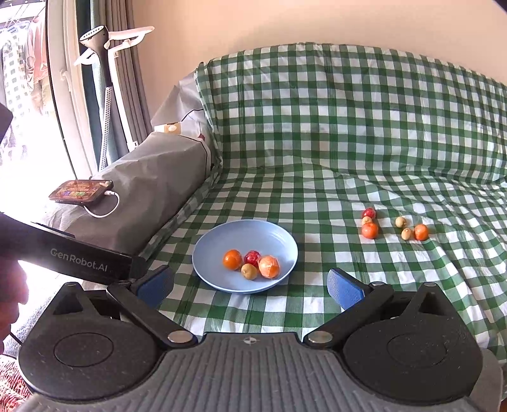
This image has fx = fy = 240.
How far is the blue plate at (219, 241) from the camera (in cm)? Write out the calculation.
Actual size ≈ 19.5 cm
Edge pixels: (192, 256), (297, 256)
Size in pixels = 297 − 192 = 105 px
Distance = focal length × actual size / size in pixels = 240 × 19.5 / 105 = 44.6 cm
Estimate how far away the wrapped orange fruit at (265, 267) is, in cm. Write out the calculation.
Actual size ≈ 3.7 cm
Edge pixels: (258, 269), (279, 265)
Size in pixels = √((279 − 258)² + (269 − 265)²) = 21 px
Distance = focal length × actual size / size in pixels = 240 × 3.7 / 21 = 42.3 cm
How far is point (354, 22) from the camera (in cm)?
62.5
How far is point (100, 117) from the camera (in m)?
0.808
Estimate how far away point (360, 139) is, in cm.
67.1
